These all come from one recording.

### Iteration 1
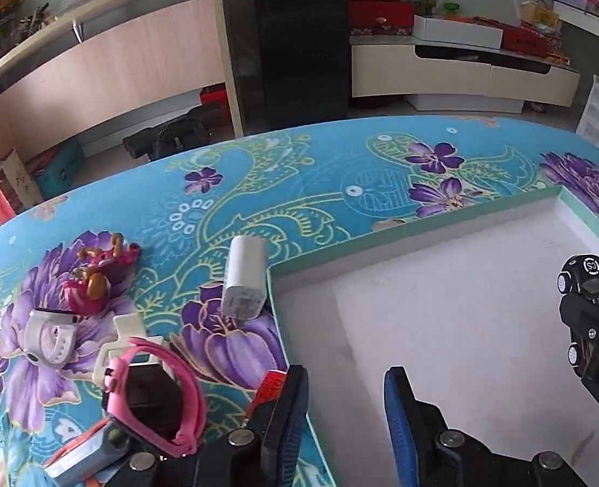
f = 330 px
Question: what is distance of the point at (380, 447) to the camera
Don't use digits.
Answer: fifteen centimetres


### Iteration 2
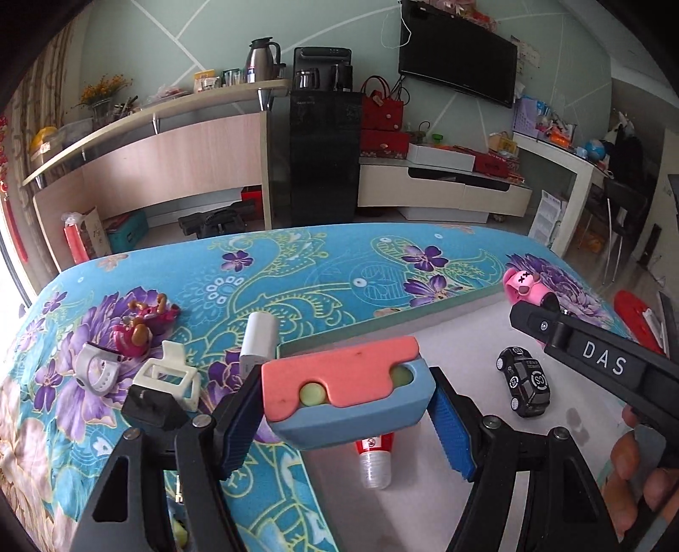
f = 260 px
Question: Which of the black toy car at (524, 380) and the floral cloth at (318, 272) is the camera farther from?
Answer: the floral cloth

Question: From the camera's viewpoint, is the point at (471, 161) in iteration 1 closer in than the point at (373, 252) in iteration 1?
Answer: no


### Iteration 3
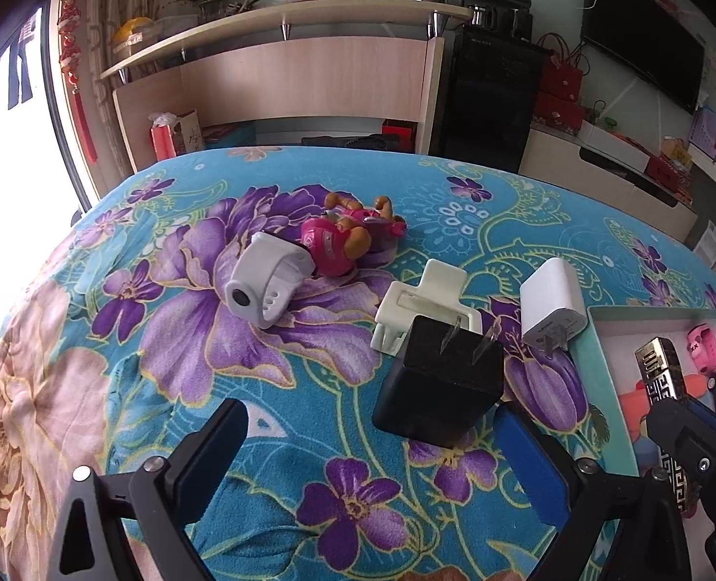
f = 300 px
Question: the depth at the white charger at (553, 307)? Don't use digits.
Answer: fourteen centimetres

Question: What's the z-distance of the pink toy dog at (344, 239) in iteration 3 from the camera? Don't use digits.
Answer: eighteen centimetres

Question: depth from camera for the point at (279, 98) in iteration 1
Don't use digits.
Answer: one hundred nineteen centimetres


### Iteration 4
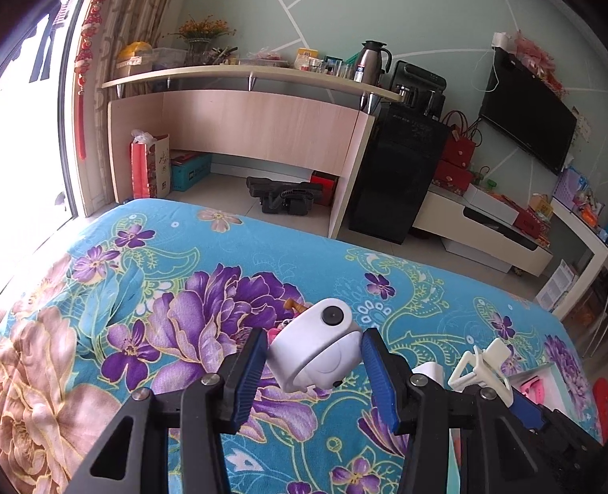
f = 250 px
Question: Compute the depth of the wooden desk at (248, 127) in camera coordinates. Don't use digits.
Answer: one hundred twenty-five centimetres

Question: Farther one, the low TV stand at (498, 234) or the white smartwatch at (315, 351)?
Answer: the low TV stand

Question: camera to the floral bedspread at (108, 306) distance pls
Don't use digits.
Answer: twenty-one centimetres

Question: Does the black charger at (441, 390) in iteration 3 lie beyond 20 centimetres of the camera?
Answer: no

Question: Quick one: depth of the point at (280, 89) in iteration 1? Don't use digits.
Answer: one hundred seventeen centimetres

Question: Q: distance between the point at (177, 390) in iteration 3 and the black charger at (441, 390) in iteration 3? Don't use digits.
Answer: thirteen centimetres

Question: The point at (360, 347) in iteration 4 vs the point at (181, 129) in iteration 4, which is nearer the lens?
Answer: the point at (360, 347) in iteration 4

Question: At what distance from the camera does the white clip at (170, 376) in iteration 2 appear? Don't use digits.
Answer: eighteen centimetres

